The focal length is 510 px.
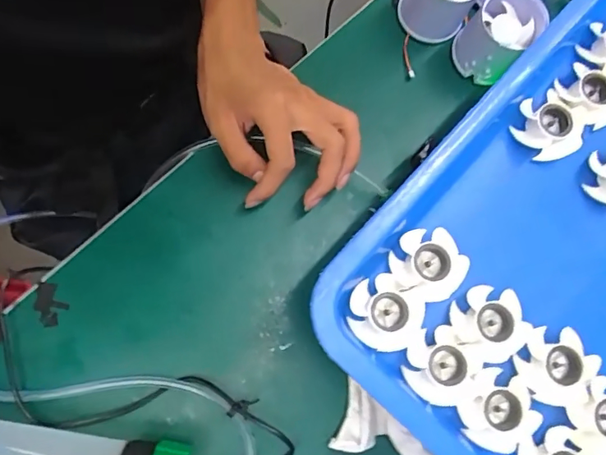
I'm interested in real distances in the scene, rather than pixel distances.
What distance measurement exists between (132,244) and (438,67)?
11.38 inches

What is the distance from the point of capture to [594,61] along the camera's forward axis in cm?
36.5

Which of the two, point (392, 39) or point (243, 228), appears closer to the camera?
point (243, 228)

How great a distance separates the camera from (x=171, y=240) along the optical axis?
1.284 ft

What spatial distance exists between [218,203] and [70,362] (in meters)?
0.158

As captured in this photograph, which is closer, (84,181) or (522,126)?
(522,126)

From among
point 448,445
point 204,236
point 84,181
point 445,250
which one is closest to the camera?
point 448,445

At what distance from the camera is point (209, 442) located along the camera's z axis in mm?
351

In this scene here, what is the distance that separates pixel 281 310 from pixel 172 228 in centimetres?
10.6

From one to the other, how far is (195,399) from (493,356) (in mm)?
198

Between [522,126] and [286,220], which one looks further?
[286,220]

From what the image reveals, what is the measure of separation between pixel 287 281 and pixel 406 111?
170 millimetres

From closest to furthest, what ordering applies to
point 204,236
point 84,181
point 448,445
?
point 448,445
point 204,236
point 84,181

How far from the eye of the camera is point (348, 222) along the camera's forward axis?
40.1 centimetres

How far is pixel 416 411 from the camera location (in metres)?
0.289

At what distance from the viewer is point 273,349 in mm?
371

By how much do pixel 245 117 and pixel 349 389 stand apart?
8.11 inches

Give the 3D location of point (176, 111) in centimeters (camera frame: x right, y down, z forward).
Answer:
(-12.3, -11.4, 49.4)

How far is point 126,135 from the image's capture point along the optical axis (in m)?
0.481

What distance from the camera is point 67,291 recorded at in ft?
1.202

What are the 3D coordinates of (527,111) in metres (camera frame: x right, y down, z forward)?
(0.150, -0.078, 0.353)

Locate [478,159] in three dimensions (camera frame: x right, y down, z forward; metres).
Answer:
(0.116, -0.045, 0.347)

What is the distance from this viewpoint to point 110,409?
35.3cm
